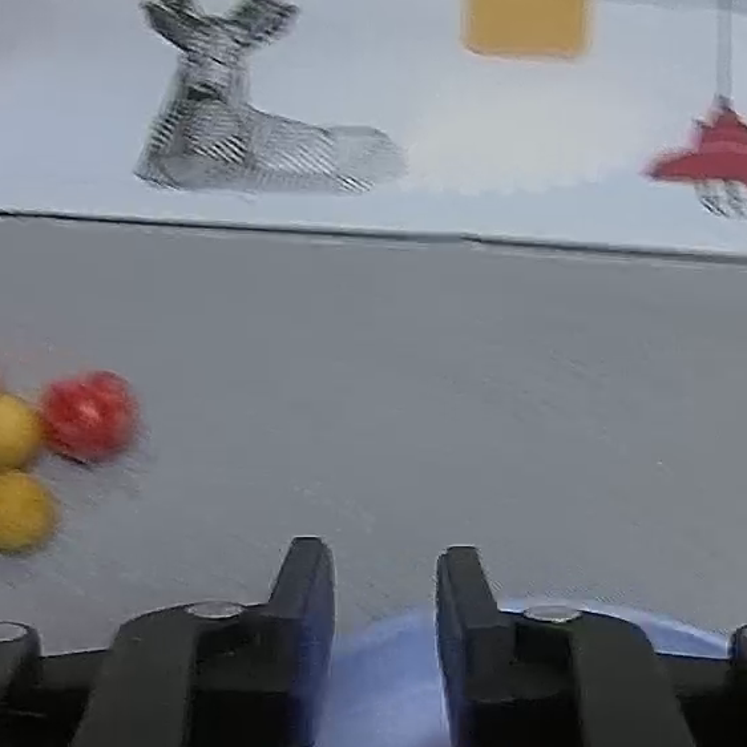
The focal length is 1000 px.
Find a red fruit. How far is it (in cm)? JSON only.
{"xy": [89, 411], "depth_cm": 31.7}
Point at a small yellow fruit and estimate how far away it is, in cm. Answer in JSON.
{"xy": [15, 513], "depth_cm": 29.1}
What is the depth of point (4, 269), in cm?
40.5
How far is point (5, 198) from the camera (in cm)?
44.4
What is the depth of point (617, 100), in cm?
46.4
